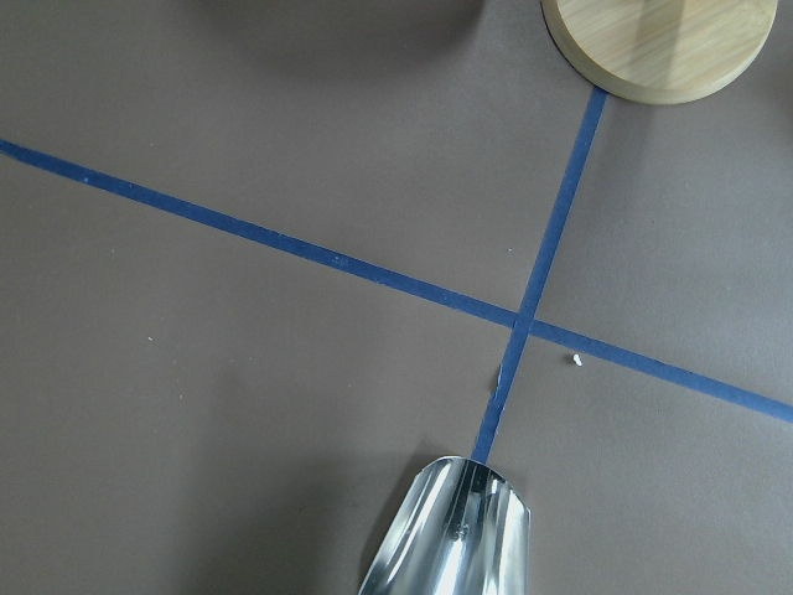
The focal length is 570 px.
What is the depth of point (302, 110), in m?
0.36
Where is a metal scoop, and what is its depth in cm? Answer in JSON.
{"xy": [455, 539], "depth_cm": 33.0}
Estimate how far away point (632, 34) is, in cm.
35.9
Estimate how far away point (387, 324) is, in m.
0.36
